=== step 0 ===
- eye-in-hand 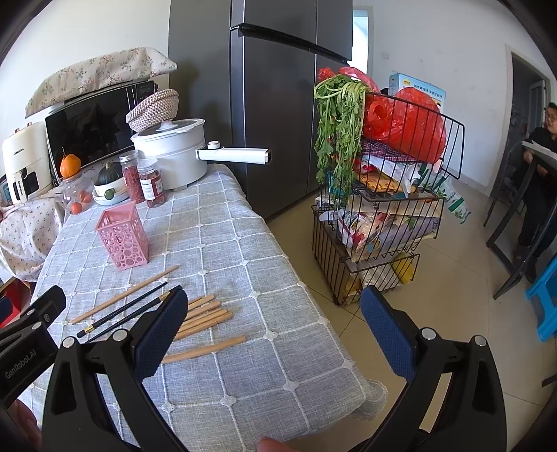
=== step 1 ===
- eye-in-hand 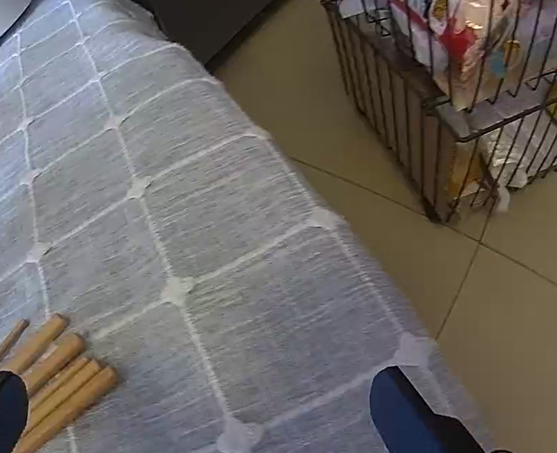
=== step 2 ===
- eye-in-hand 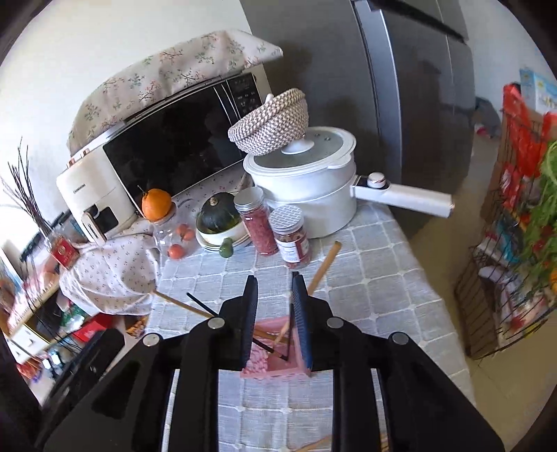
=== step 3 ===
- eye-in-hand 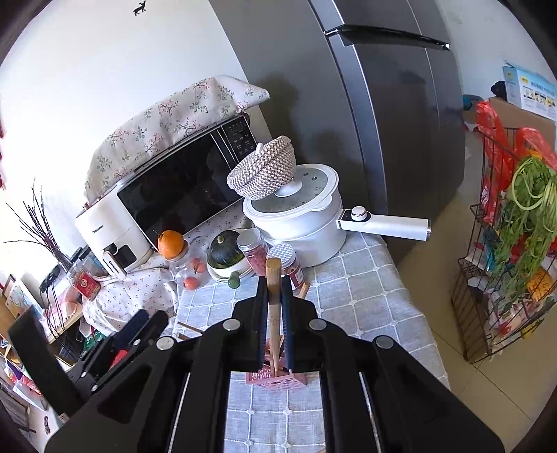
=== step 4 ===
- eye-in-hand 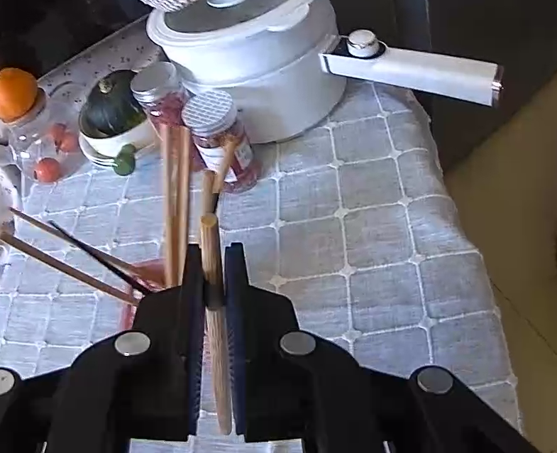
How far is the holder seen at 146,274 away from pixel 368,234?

about 230 mm

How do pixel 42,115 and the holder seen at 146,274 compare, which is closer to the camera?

the holder seen at 146,274

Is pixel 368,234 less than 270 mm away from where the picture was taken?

no

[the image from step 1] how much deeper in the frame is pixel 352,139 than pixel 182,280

about 445 mm

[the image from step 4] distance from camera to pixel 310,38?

about 458 mm

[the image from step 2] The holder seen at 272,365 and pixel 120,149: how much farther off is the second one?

about 171 mm

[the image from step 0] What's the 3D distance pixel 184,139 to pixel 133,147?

about 341 mm

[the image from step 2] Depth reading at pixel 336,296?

about 356 mm

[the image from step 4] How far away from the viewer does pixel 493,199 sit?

about 785 mm

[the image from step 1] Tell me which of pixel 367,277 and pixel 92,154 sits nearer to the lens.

pixel 367,277

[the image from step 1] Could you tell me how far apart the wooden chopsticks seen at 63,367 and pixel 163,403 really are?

about 57 mm

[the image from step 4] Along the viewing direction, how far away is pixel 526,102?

about 868 mm

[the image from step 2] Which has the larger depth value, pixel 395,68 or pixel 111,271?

pixel 111,271

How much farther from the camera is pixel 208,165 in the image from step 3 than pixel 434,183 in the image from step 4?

130 mm

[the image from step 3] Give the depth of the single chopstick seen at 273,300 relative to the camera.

about 128 mm

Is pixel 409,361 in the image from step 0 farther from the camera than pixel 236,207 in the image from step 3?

no

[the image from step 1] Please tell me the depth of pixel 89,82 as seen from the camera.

about 299 mm

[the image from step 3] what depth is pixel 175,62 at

about 632 mm

